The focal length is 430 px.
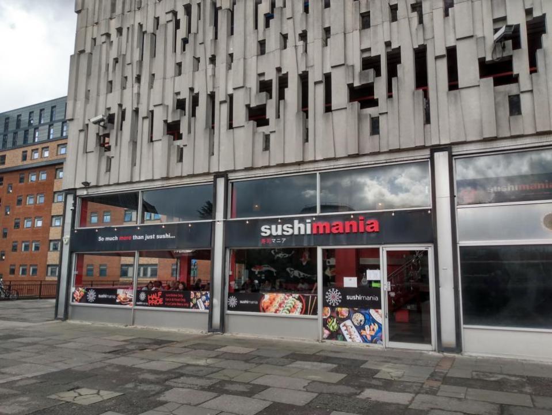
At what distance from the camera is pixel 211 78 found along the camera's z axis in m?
13.6

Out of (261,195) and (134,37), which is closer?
(261,195)

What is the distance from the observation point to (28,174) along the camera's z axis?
187 ft

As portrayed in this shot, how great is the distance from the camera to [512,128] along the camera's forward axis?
9.31 meters

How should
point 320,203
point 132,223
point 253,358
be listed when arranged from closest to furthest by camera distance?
point 253,358 < point 320,203 < point 132,223

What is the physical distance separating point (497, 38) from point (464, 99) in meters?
1.48

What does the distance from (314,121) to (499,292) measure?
610 centimetres

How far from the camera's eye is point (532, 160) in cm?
927

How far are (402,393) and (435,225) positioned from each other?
4525 millimetres

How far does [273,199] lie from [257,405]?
6.91 m

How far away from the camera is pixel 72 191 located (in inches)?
629

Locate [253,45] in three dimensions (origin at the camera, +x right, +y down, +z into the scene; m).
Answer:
(-0.69, -4.93, 13.06)

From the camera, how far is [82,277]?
15672mm

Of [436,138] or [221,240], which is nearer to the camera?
[436,138]

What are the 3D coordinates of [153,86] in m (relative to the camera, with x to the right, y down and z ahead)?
(-4.26, -4.19, 14.84)

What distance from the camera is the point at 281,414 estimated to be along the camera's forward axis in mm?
5664

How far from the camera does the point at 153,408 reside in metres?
5.91

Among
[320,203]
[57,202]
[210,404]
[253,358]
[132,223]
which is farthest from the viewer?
[57,202]

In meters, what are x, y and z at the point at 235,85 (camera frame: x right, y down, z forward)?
(-1.23, -3.74, 13.09)

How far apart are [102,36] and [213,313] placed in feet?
37.9

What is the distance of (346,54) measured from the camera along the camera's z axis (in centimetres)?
1150

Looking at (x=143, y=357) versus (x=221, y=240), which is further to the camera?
(x=221, y=240)

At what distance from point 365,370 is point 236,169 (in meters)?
6.87
